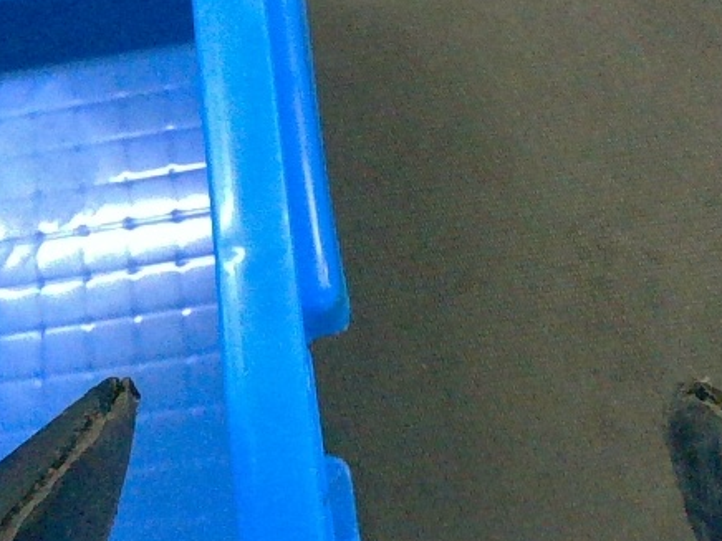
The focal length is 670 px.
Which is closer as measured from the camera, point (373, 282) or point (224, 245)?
point (224, 245)

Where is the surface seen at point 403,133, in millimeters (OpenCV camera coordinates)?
(20, -66, 317)

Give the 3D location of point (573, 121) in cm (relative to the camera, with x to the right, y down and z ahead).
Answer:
(10.1, -7.2, 31.7)

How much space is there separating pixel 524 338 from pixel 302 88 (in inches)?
6.97

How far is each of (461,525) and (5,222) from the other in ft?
0.781

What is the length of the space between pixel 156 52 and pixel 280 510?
0.856ft

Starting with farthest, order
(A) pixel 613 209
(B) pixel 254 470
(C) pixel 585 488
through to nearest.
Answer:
(A) pixel 613 209 → (C) pixel 585 488 → (B) pixel 254 470

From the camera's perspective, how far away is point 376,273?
297 millimetres

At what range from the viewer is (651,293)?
294mm

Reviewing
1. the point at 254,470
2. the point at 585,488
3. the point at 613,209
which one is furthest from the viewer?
the point at 613,209

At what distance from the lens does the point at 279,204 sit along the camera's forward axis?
127mm

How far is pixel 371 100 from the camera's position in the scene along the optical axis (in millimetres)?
322

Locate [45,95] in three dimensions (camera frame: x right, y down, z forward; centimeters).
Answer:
(-15.1, -8.4, 31.0)

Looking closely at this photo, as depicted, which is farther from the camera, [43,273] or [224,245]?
[43,273]

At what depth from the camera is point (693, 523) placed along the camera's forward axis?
9.7cm

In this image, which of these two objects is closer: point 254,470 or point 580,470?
point 254,470

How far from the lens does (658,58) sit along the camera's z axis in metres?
0.326

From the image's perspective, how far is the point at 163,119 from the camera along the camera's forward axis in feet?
0.998

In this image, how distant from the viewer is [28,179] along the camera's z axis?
0.299m

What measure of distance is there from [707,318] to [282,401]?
0.781 ft

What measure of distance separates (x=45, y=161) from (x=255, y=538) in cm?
24.7

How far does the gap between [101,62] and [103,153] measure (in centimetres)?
4.8

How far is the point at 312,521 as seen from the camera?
114 mm
